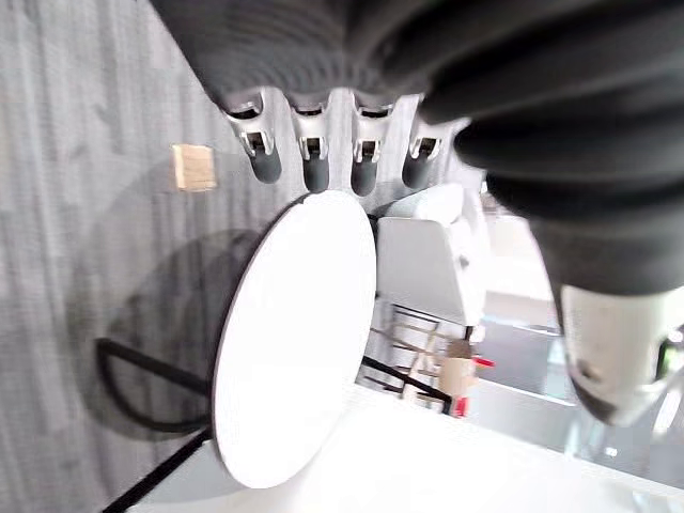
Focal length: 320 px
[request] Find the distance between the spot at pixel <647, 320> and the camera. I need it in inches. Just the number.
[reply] 3.2
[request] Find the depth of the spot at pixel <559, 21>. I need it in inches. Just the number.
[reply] 1.7
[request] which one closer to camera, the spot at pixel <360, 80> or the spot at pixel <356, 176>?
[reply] spot at pixel <360, 80>
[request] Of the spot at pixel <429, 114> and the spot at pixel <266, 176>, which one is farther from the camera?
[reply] spot at pixel <266, 176>
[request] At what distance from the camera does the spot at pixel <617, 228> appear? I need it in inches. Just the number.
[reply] 2.5
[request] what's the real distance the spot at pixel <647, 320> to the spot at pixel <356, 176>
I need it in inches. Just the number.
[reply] 4.7
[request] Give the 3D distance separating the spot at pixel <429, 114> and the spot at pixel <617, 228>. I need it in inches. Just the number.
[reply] 1.7
